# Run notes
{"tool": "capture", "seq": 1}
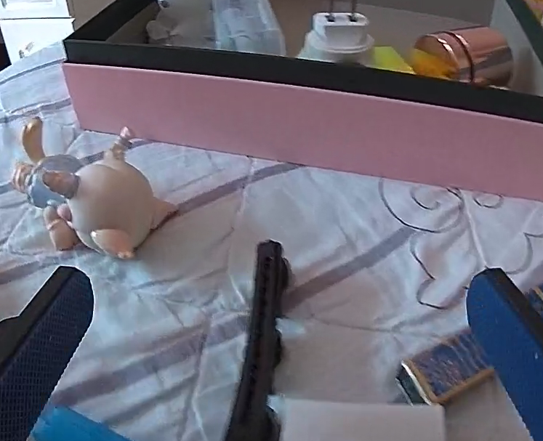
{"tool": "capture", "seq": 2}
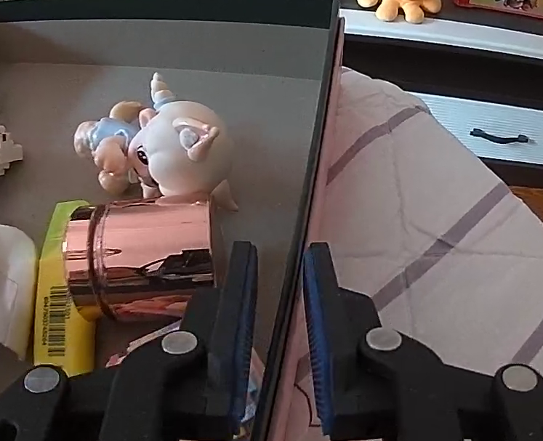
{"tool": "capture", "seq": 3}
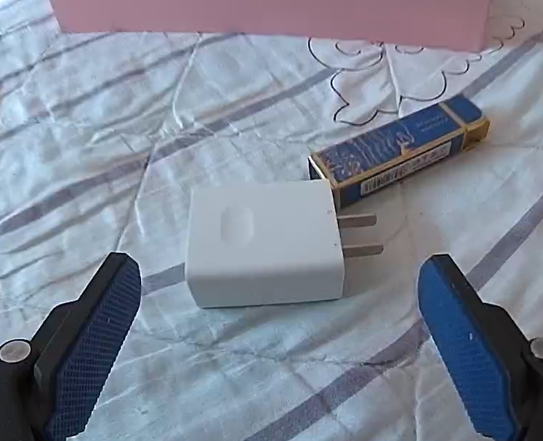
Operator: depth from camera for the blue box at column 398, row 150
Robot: I'd estimate 169 millimeters.
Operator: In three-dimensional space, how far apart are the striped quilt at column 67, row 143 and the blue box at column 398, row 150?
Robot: About 154 millimeters, straight-line.
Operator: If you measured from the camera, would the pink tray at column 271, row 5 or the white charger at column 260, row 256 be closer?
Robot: That would be the white charger.
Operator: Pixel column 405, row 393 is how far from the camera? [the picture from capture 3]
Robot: The camera is 126 millimeters from pixel column 405, row 393.
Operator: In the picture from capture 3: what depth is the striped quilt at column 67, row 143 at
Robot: That's 203 millimeters.
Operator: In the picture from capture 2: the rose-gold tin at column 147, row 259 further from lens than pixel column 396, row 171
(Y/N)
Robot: N
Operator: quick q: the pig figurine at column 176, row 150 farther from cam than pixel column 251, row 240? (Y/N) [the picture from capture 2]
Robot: N
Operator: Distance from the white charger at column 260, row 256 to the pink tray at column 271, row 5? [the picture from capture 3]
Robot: It comes to 161 millimeters.
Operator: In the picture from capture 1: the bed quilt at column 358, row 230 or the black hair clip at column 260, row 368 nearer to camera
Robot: That's the black hair clip.
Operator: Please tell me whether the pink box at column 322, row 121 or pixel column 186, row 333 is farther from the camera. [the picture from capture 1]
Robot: That's the pink box at column 322, row 121.
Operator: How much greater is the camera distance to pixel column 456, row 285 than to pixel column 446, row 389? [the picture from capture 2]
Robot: Roughly 108 millimeters farther from the camera.
